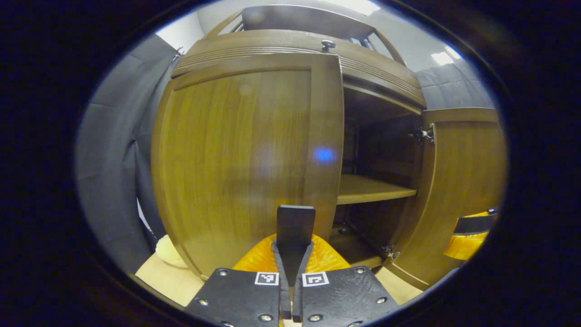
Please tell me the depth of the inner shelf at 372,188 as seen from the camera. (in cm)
about 31.9 cm
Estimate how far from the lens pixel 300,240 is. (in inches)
about 4.3 in
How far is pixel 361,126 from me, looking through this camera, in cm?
about 55.4 cm
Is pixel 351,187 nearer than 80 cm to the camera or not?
yep
